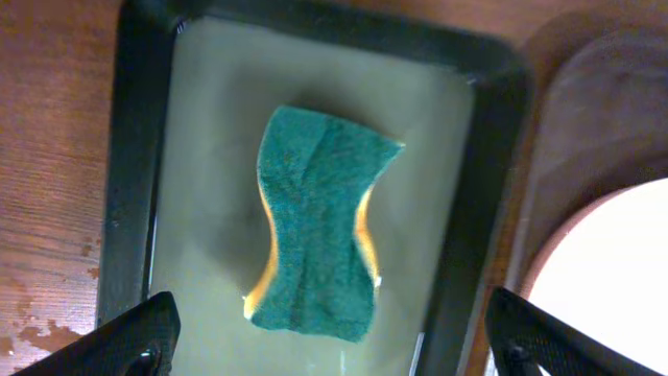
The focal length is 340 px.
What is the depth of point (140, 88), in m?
0.163
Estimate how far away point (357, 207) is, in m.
0.173
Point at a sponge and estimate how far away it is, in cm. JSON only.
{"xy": [326, 157], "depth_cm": 16.7}
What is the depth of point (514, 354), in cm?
8.2
